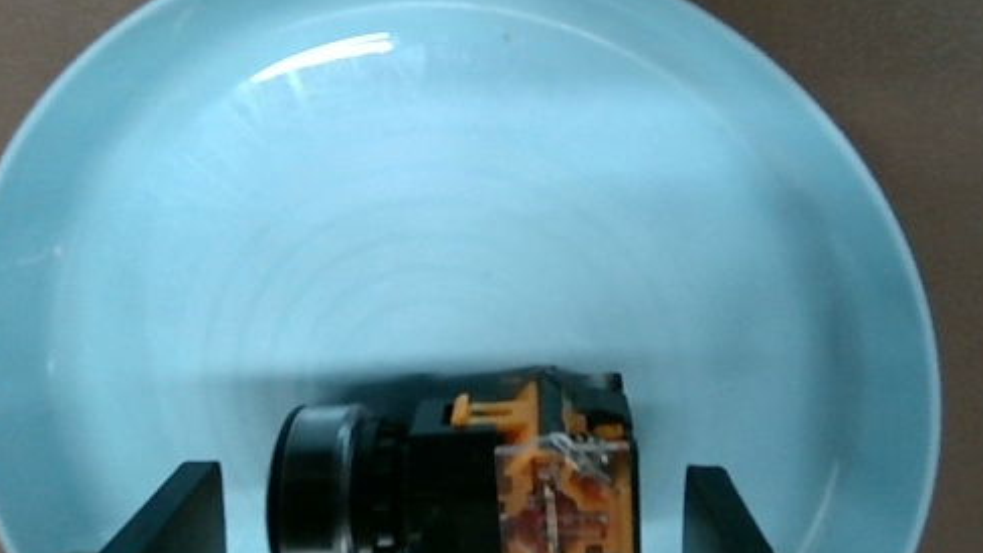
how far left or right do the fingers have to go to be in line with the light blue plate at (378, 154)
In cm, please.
1.3 centimetres to the left
